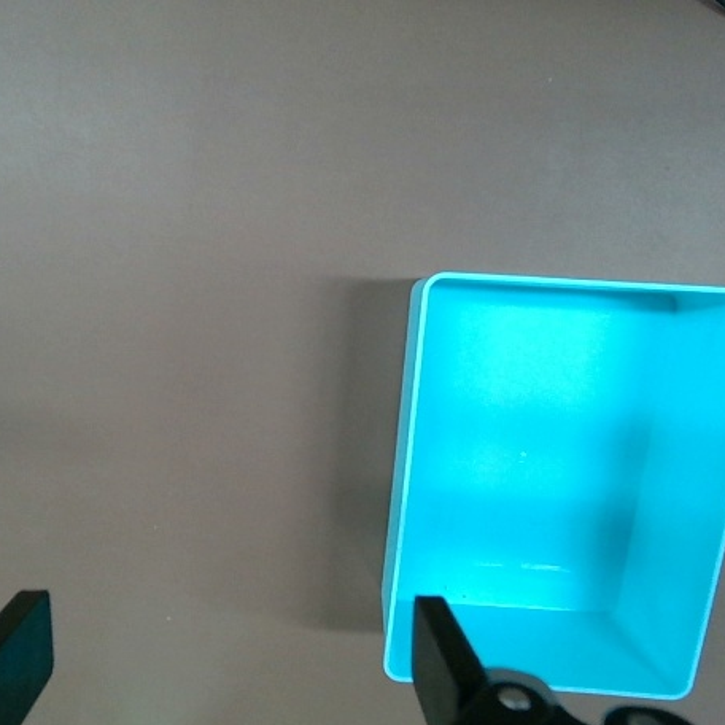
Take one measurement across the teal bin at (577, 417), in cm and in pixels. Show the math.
True size ≈ 32.5 cm
Edges: (557, 687), (597, 282)
Size in pixels = √((597 - 557)² + (687 - 282)²) = 407 px
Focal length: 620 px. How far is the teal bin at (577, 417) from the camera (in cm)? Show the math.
Distance from the camera = focal length × true size / size in pixels = 620 × 32.5 / 407 = 49.5 cm
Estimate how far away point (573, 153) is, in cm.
48.4
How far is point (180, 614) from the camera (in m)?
0.587
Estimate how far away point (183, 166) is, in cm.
49.8
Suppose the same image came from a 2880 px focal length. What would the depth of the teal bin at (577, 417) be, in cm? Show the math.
Distance from the camera = focal length × true size / size in pixels = 2880 × 32.5 / 407 = 230.0 cm
